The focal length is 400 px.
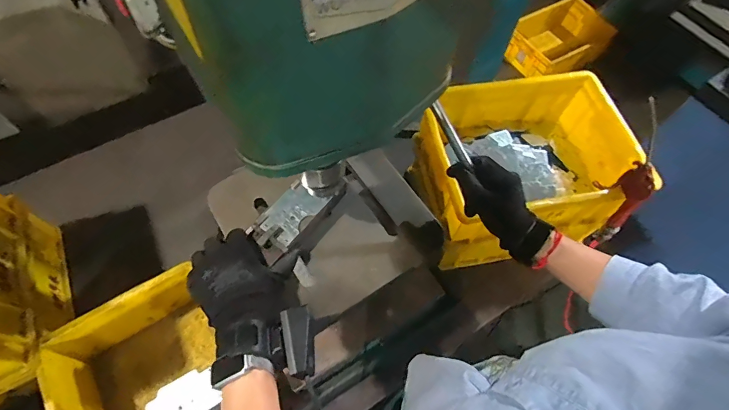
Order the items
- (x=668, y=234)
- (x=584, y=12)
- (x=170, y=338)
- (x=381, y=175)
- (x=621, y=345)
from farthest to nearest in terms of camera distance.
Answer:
(x=584, y=12) → (x=668, y=234) → (x=170, y=338) → (x=381, y=175) → (x=621, y=345)

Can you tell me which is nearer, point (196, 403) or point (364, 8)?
point (364, 8)

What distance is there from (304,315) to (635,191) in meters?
0.543

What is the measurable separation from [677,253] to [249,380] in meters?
1.388

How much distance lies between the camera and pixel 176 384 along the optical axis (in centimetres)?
49.6

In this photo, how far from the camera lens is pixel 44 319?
67.4cm

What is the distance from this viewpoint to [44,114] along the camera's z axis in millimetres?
1051

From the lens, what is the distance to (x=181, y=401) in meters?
0.489

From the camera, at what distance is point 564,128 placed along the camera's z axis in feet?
2.709

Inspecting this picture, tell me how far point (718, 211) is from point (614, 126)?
68.5cm

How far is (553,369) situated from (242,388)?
280mm

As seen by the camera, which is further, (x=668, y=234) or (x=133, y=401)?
(x=668, y=234)

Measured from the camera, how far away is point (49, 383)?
0.587m

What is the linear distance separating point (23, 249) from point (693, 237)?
164.3 cm

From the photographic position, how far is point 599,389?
0.281 metres

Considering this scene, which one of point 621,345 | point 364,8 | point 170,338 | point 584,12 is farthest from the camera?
point 584,12

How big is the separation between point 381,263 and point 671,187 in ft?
3.558

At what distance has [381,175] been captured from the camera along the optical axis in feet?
1.910

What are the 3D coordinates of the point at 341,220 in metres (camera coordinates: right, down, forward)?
(-0.031, 0.021, 0.541)

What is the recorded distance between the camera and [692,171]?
1.101 metres

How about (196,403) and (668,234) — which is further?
(668,234)

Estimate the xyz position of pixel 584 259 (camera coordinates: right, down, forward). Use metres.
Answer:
(0.265, 0.066, 0.479)

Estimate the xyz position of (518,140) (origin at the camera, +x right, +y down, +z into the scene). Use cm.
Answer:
(29.3, -12.3, 75.9)
